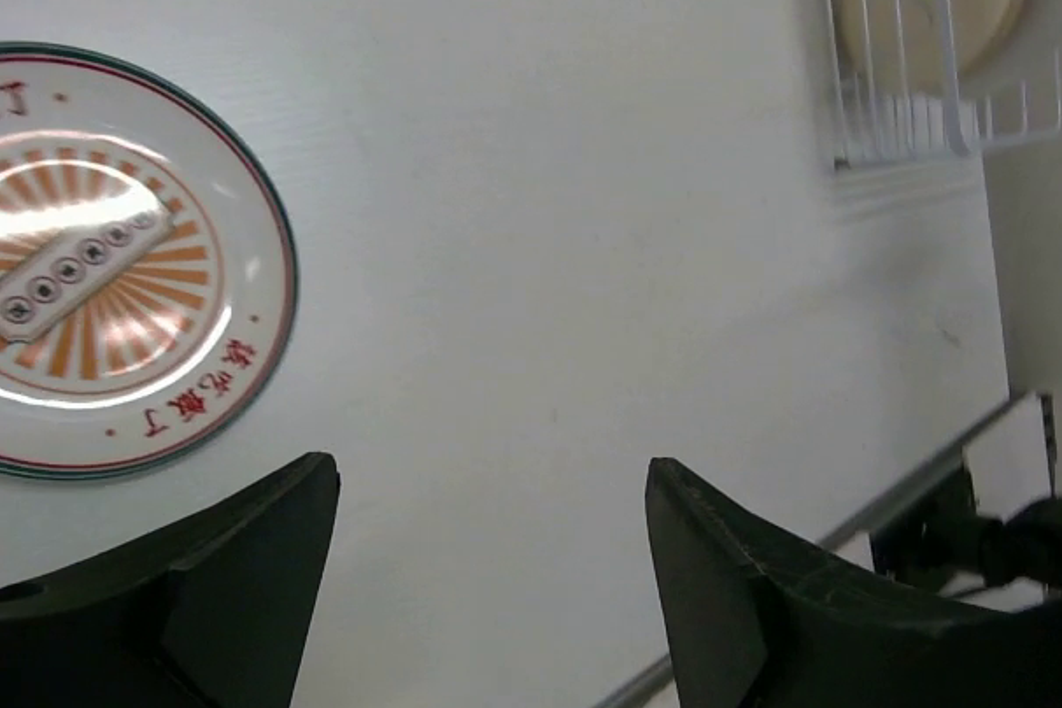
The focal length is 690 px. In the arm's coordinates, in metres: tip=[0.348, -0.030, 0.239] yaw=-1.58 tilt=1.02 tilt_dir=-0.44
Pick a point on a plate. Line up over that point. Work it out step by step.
Plate: pixel (130, 254)
Going straight down, the gripper lands at: (247, 429)
Gap right in the picture ~ -0.052 m
Gap up in the picture ~ 0.080 m
Picture right, in the arm's axes = (cos(yaw), sin(yaw)) = (cos(-1.58), sin(-1.58)) = (-0.009, -1.000)
Picture up, in the arm's axes = (-sin(yaw), cos(yaw)) = (1.000, -0.009)
Move = gap right * picture right + gap up * picture up = -0.052 * (-0.009, -1.000) + 0.080 * (1.000, -0.009) = (0.080, 0.051) m
Goal = tip + move = (0.348, -0.030) + (0.080, 0.051) = (0.428, 0.021) m
Length of the move = sqrt(0.080**2 + 0.051**2) = 0.095 m
Lined up already (within 0.02 m)? 0.095 >= 0.02, so no
